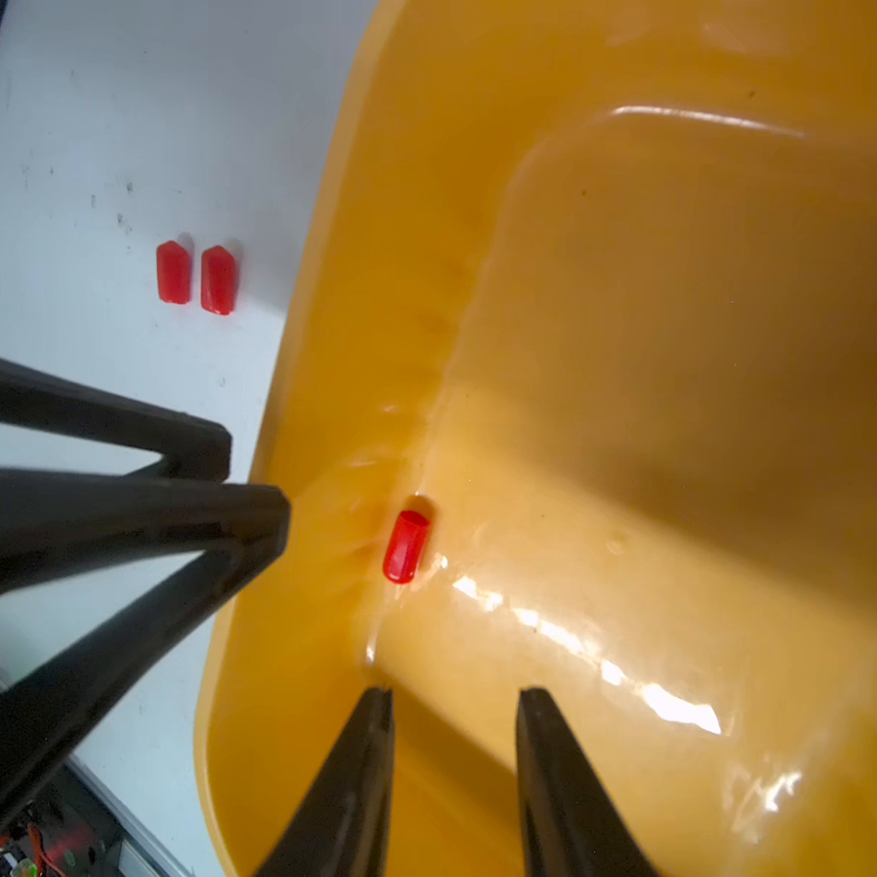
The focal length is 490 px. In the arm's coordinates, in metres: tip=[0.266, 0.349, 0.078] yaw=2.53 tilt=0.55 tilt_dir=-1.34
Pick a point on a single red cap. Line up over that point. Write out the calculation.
Single red cap: pixel (407, 547)
Going straight down, the gripper lands at: (533, 589)
Offset right in the picture: about -0.042 m
Offset up in the picture: about 0.008 m
Picture right, in the arm's axes = (cos(yaw), sin(yaw)) = (cos(2.53), sin(2.53)) = (-0.819, 0.574)
Picture up, in the arm's axes = (-sin(yaw), cos(yaw)) = (-0.574, -0.819)
Move = offset right * picture right + offset up * picture up = -0.042 * (-0.819, 0.574) + 0.008 * (-0.574, -0.819) = (0.030, -0.031) m
New position = tip + move = (0.266, 0.349) + (0.030, -0.031) = (0.296, 0.318) m
Distance to move = sqrt(0.030^2 + (-0.031)^2) = 0.043 m
Lined up to begin with (within 0.02 m)? 0.043 >= 0.02, so no
